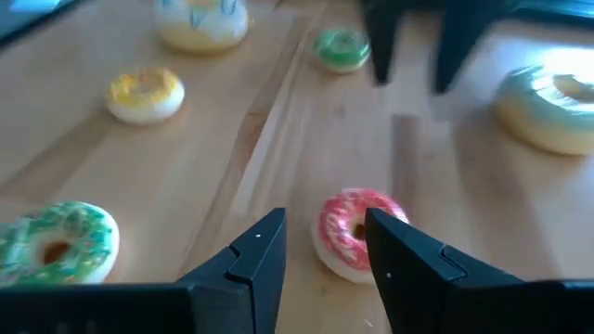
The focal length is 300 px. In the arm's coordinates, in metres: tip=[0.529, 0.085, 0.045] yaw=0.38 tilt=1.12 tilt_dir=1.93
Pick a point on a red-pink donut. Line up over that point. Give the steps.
Red-pink donut: pixel (339, 226)
Going straight down, the gripper lands at: (322, 266)
Error right in the image: about 0.007 m
Error up in the image: about 0.015 m
Image right, in the arm's axes = (cos(yaw), sin(yaw)) = (cos(0.38), sin(0.38)) = (0.929, 0.371)
Image up, in the arm's axes = (-sin(yaw), cos(yaw)) = (-0.371, 0.929)
Move = error right * image right + error up * image up = 0.007 * (0.929, 0.371) + 0.015 * (-0.371, 0.929) = (0.001, 0.017) m
Goal = tip + move = (0.529, 0.085) + (0.001, 0.017) = (0.530, 0.102) m
Distance to move = sqrt(0.001^2 + 0.017^2) = 0.017 m
Lined up already (within 0.02 m)? 0.017 < 0.02, so yes
